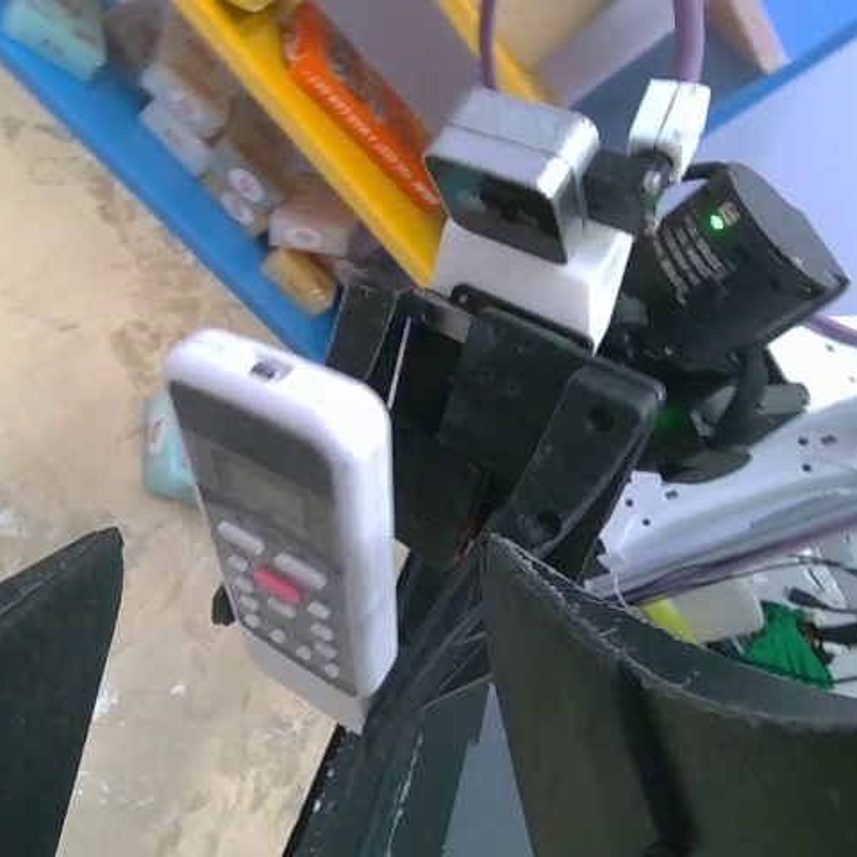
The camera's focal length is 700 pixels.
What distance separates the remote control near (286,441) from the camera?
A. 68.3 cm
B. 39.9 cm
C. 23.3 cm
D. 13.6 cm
D
